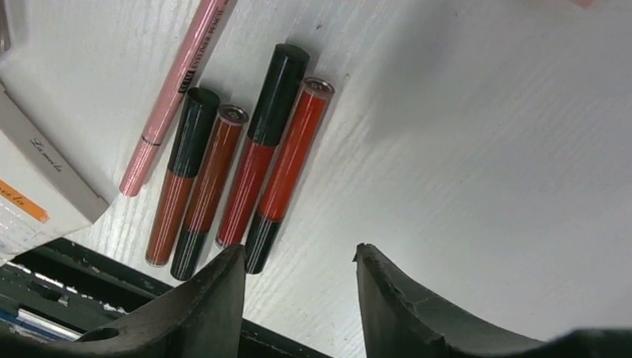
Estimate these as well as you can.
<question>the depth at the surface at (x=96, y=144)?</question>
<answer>20.1 centimetres, roughly.</answer>
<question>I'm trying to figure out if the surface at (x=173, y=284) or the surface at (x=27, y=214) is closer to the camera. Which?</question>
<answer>The surface at (x=27, y=214) is closest.</answer>
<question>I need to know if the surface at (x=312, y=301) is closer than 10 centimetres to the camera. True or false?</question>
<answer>false</answer>
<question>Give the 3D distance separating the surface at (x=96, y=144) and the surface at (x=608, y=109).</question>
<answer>21.4 centimetres or so.</answer>
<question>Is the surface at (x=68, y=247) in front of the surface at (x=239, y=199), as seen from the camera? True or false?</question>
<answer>false</answer>
